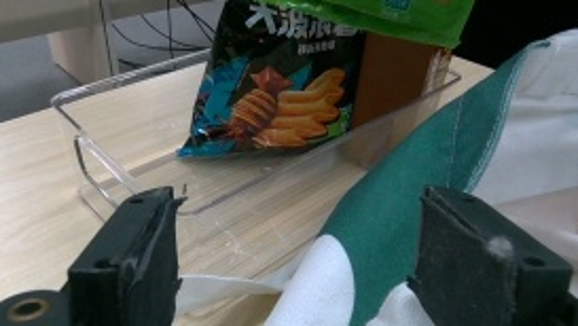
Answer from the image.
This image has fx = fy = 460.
Please determine how far apart the spot at 75,9 and the spot at 318,267 are. (Unit: millimeters) Approximately 1609 millimetres
how far is it the spot at 449,5 to the spot at 81,37
(Unit: millimeters) Approximately 1727 millimetres
The spot at 324,312 is how far from the spot at 187,170? (Unit: millimeters) Approximately 239 millimetres
Which sits further from the lens, the spot at 324,312 or the spot at 187,170? The spot at 187,170
Of the spot at 318,267 and the spot at 81,37, which one is farther from the camera? The spot at 81,37
distance from camera to the spot at 333,299? (Unit: millimeters) Approximately 153 millimetres
how about the spot at 449,5, is it farther than 100 millimetres from the camera
Answer yes or no. Yes
